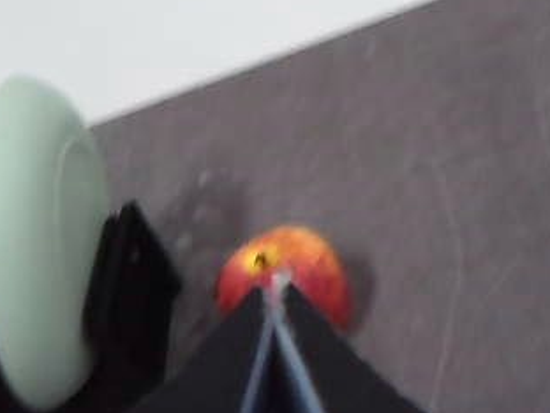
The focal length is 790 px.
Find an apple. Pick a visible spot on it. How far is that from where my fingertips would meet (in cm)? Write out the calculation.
Where the fingertips would meet: pixel (275, 304), depth ~ 13.4 cm
Apple: pixel (291, 251), depth ~ 44.8 cm
Forward = object depth - fingertip depth = 44.8 - 13.4 = 31.4 cm
Right of the fingertips ~ 0.9 cm
Down from the fingertips ~ 3.1 cm
Total distance = sqrt(forward**2 + right**2 + down**2) = sqrt(31.4**2 + 0.9**2 + 3.1**2) = 31.6 cm
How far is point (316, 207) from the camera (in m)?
0.581
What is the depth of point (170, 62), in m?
0.822
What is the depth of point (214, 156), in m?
0.696
